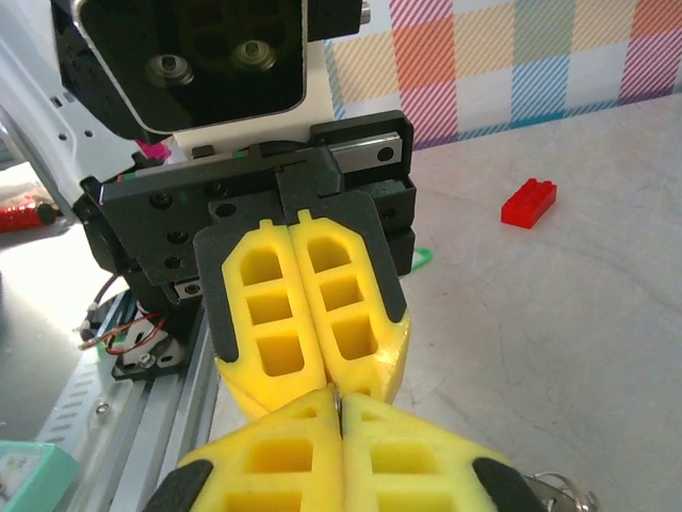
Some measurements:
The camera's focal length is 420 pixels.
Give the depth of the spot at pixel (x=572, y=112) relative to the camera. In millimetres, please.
About 683 millimetres
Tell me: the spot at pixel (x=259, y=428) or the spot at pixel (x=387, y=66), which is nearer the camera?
The spot at pixel (x=259, y=428)
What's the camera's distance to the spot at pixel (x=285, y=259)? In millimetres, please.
About 113 millimetres
